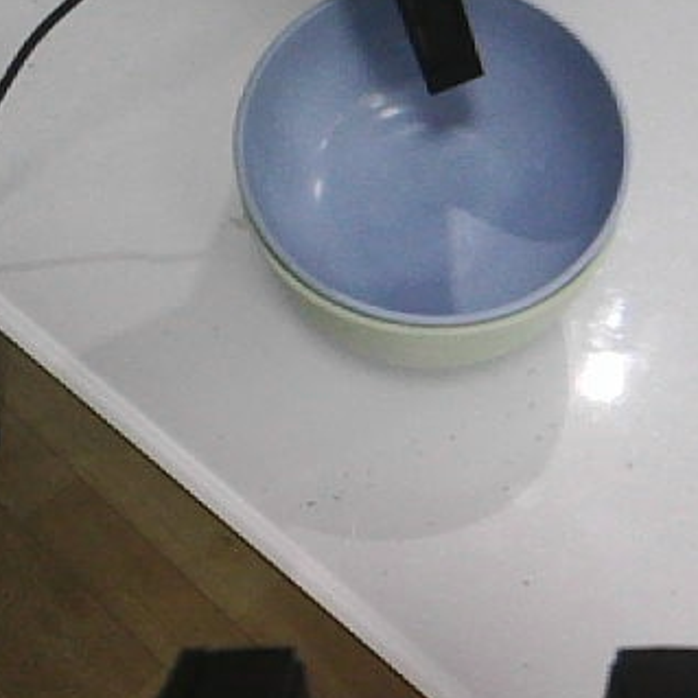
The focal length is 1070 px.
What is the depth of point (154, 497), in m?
1.21
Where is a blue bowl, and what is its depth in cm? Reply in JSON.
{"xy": [412, 206], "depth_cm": 42.4}
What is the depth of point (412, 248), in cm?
42.0
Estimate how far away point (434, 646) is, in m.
0.36
